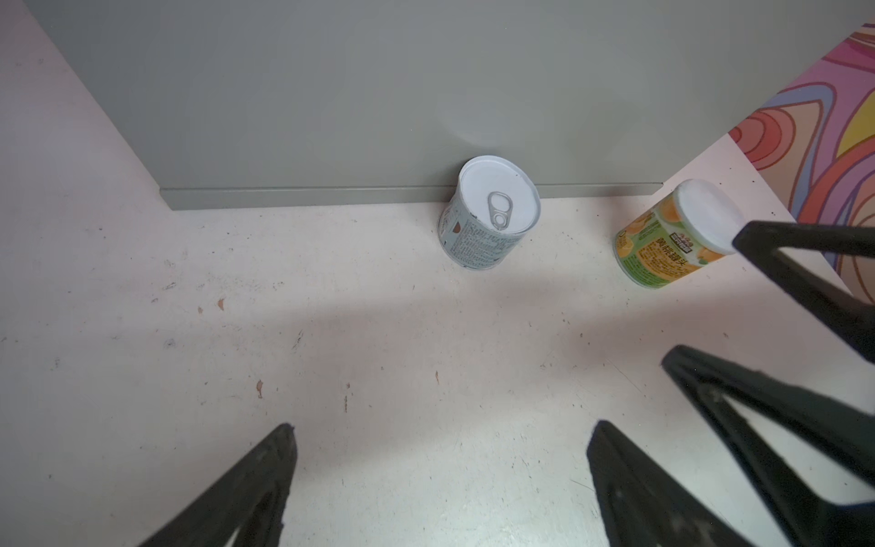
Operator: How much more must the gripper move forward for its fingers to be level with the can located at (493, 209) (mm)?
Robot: Roughly 177 mm
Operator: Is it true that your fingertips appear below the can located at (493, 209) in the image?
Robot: Yes
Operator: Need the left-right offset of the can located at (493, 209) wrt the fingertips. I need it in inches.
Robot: 2 in right
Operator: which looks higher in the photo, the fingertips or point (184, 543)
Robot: The fingertips
